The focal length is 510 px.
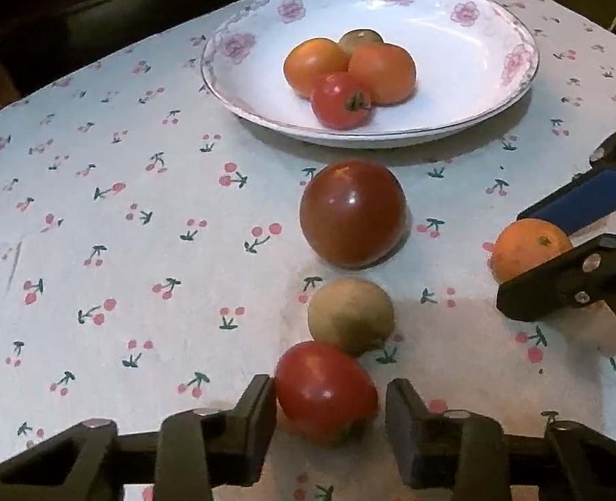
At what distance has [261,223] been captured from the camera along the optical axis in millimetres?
224

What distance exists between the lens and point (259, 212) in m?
0.228

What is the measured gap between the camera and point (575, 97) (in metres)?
0.255

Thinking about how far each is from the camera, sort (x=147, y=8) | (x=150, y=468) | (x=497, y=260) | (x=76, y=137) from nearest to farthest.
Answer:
(x=150, y=468) < (x=497, y=260) < (x=76, y=137) < (x=147, y=8)

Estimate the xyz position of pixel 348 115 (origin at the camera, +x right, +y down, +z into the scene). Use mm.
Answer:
(19, -64, 233)

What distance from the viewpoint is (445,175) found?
227mm

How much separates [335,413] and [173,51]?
0.970 feet

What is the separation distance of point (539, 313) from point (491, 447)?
0.094 metres

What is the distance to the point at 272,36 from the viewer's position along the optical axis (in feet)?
0.982

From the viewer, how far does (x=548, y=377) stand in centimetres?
16.0

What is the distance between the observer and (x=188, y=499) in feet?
0.231

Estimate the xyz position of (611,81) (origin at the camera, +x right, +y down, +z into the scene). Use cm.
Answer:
(19.0, -11.0, 26.4)

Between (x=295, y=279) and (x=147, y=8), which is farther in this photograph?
(x=147, y=8)

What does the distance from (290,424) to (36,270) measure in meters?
0.148

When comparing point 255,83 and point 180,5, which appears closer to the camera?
point 255,83

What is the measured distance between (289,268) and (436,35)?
0.189 meters

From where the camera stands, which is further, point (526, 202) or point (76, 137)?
point (76, 137)

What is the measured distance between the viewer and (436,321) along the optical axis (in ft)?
0.596

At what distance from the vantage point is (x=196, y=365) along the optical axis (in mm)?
182

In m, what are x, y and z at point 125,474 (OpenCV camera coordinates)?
(-0.037, 0.044, 0.088)

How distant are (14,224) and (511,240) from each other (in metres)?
0.245

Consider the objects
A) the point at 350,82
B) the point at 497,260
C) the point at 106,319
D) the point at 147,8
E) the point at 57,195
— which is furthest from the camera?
the point at 147,8

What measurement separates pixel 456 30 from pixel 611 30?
0.410 meters
